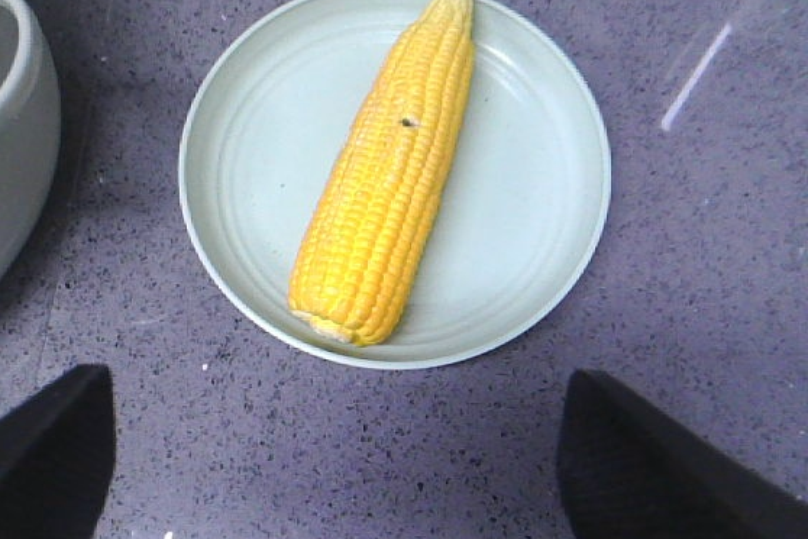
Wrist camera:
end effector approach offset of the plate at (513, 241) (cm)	21
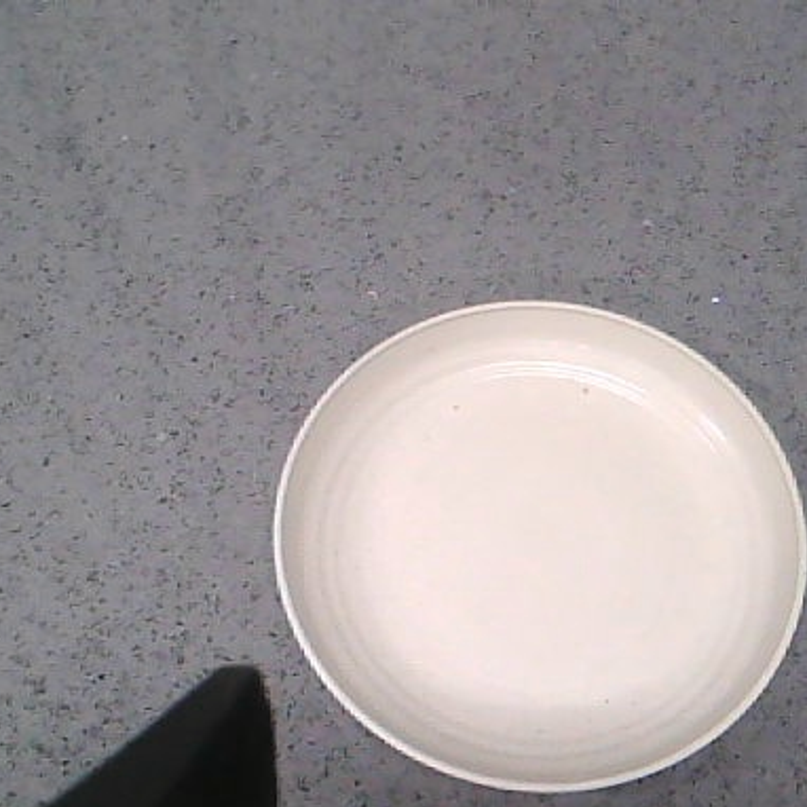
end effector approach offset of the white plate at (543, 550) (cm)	26
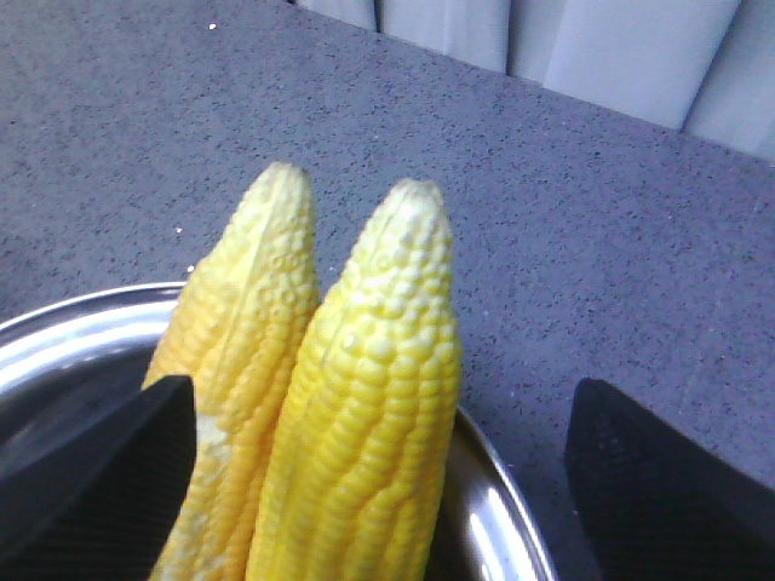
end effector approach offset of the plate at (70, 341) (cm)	10
